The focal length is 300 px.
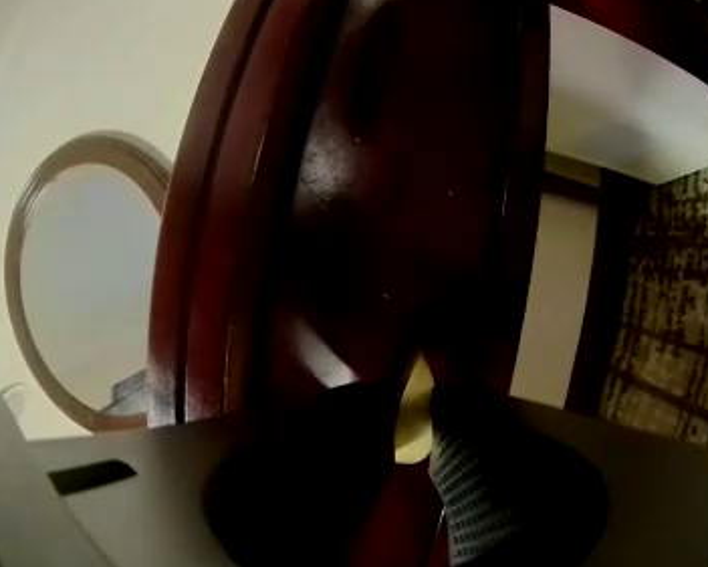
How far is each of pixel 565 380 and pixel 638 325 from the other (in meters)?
0.234

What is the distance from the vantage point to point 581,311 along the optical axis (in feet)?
2.134

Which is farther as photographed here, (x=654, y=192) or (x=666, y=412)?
(x=654, y=192)

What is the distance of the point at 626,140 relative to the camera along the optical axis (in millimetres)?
396

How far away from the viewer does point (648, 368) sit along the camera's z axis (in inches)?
20.73

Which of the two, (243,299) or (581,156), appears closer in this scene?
(243,299)

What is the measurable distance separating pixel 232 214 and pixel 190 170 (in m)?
0.018

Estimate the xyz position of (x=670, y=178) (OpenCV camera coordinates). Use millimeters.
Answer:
(744, -218, 458)

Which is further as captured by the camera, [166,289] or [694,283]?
[694,283]

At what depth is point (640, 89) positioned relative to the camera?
265 mm

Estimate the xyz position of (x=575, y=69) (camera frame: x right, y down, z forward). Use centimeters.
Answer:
(29.9, -28.7, 28.2)

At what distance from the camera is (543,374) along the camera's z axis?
2.219ft

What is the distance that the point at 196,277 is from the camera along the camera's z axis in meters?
0.084

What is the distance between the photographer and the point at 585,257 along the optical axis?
62.8 centimetres

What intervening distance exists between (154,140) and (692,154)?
119.1 centimetres

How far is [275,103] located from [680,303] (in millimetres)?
826

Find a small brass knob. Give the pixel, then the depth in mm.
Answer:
(416, 410), 112 mm

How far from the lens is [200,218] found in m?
0.081
